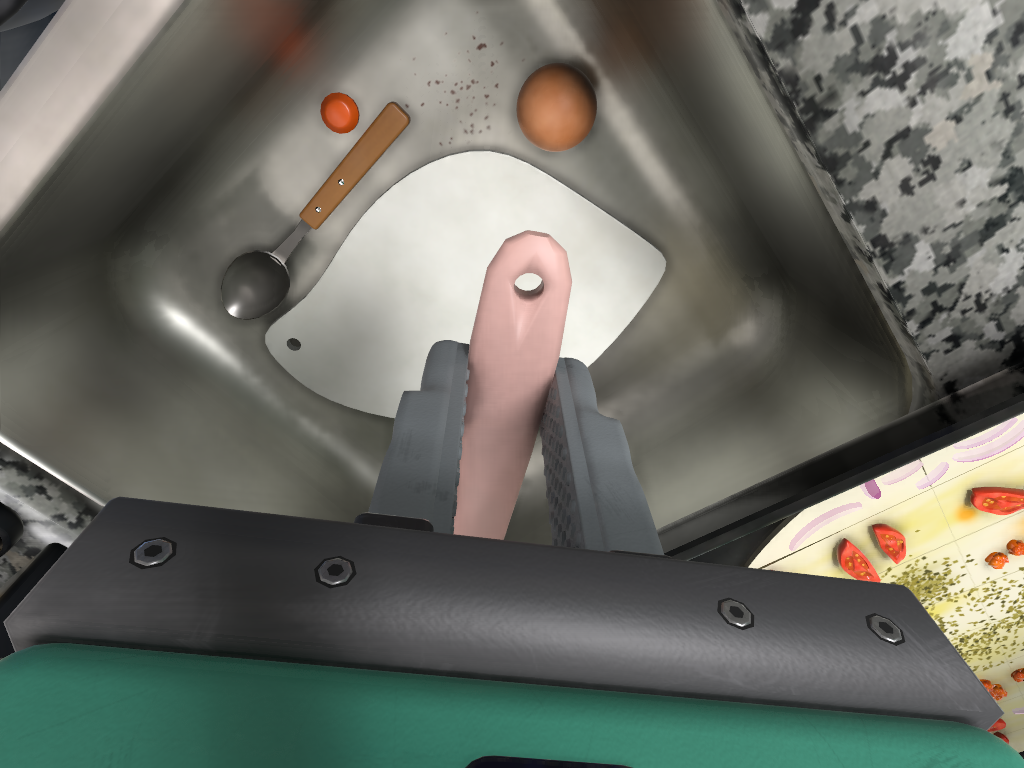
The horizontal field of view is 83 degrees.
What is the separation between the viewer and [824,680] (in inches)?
2.66

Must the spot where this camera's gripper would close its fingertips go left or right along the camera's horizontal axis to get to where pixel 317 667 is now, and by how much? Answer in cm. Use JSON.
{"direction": "left", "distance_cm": 1.8}

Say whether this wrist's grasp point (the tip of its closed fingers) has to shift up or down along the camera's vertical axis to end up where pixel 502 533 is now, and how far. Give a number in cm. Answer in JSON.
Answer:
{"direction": "down", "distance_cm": 4.7}

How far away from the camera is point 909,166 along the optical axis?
0.648ft

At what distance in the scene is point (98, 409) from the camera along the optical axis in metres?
0.314

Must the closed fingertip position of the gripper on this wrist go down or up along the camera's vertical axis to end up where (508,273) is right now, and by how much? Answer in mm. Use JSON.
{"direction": "up", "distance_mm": 25}

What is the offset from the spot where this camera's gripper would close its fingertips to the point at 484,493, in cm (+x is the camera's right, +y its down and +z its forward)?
(-0.6, 3.3, 0.3)

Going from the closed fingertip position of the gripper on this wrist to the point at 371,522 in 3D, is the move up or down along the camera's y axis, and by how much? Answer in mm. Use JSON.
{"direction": "down", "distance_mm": 23}

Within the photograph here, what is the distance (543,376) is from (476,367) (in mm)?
17

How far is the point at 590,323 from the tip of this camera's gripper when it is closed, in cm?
23.2

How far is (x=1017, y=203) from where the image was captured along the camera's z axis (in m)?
0.205

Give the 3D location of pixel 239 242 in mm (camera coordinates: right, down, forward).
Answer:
(-170, -88, 360)

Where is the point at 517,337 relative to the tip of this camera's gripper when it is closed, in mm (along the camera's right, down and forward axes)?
(3, -10, -21)

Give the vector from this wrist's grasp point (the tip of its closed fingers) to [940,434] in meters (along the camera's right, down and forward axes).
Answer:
(0.160, 0.020, 0.049)

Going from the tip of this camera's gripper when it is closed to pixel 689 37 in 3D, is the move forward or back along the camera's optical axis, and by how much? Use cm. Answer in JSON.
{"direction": "forward", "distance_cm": 6.3}

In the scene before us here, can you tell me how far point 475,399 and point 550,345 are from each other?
0.081 ft

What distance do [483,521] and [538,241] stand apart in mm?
85

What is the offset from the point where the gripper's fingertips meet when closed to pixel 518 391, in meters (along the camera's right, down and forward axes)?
(0.004, 0.003, -0.014)

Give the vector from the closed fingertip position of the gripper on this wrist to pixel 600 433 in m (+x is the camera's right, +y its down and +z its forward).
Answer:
(0.021, 0.012, -0.036)

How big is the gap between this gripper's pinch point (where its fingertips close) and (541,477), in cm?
29.3
